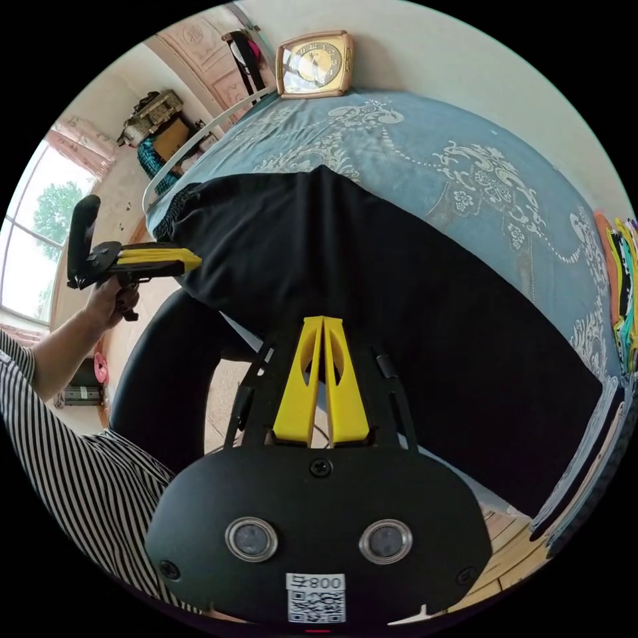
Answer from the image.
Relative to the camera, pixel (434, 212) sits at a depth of 10.3 inches.
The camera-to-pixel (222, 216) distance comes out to 14.4 inches.
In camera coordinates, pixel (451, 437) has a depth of 7.7 inches.
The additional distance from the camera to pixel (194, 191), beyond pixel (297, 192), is 2.2 inches.
